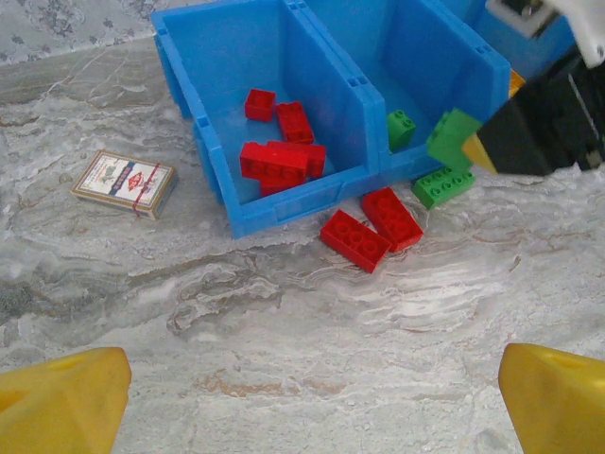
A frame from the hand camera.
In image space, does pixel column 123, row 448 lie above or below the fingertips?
below
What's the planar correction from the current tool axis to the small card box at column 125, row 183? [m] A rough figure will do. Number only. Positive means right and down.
(-0.19, 0.05)
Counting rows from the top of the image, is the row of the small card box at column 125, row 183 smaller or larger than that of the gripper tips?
smaller
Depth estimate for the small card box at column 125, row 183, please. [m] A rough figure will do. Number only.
0.38
